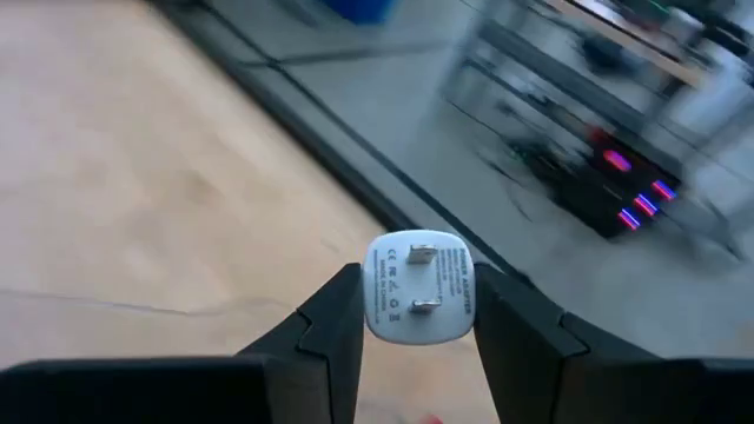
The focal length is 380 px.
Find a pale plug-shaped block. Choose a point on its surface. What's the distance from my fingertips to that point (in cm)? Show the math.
Where the fingertips would meet: at (415, 279), depth ≈ 10.9 cm
Pale plug-shaped block: at (420, 289), depth ≈ 9.4 cm
Ahead = object depth - fingertip depth = 9.4 - 10.9 = -1.5 cm
Right of the fingertips ≈ 0.0 cm
Down from the fingertips ≈ 0.0 cm
Distance = √(ahead² + right² + down²) = √((-1.5)² + 0.0² + 0.0²) = 1.5 cm
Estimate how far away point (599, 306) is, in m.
1.73
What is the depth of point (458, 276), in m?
0.10
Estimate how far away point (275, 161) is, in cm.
39.1
